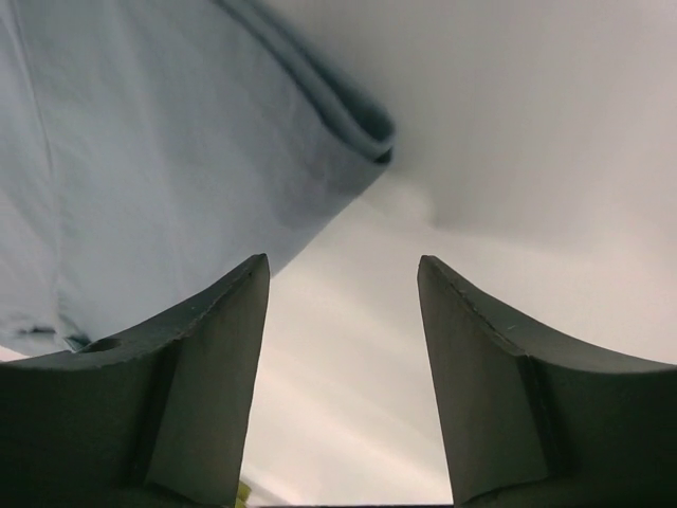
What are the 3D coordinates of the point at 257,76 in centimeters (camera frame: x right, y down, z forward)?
(-3.3, -7.2, 16.0)

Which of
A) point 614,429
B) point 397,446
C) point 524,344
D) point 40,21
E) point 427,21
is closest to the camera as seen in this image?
point 614,429

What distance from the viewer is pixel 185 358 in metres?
0.072

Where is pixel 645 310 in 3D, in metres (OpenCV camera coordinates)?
(0.123, 0.022, 0.159)

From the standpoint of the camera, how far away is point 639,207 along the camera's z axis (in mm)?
138

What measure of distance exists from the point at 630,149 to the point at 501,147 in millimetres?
40

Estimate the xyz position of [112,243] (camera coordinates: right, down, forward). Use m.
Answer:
(-0.156, -0.009, 0.273)

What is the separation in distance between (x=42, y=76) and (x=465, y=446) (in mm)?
256

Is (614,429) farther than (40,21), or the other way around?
(40,21)

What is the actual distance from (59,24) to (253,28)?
103 mm

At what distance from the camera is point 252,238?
0.216 metres

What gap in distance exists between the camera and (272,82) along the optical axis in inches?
6.29

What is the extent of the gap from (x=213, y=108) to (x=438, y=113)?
98 mm

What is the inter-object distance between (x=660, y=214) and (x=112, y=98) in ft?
0.787

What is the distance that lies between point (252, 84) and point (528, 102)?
0.105 metres

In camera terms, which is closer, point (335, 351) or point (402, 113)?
point (402, 113)

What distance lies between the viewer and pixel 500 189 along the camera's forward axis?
153 millimetres

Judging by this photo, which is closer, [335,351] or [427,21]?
[427,21]

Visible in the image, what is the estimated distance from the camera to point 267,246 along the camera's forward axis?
21.5cm

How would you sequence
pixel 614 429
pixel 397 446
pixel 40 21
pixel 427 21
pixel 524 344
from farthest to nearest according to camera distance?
pixel 397 446, pixel 40 21, pixel 427 21, pixel 524 344, pixel 614 429

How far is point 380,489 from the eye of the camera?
0.345 m

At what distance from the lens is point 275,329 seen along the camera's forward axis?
26.1 cm

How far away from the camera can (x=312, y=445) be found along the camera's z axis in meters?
0.342
